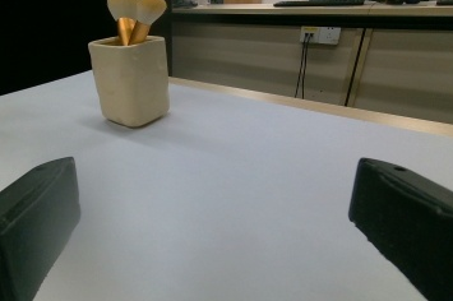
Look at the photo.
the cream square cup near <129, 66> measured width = 4 inches
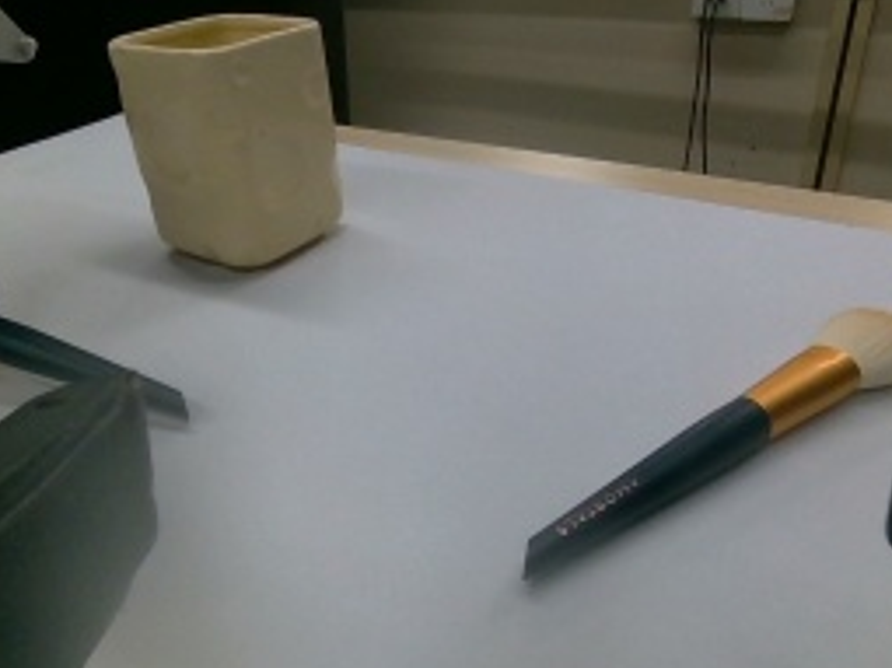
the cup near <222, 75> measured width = 4 inches
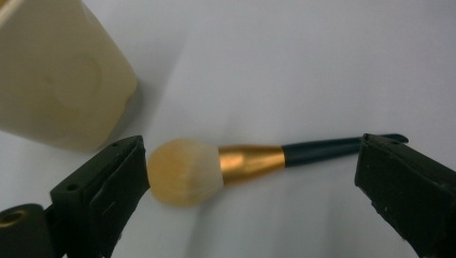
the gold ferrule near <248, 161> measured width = 1 inch
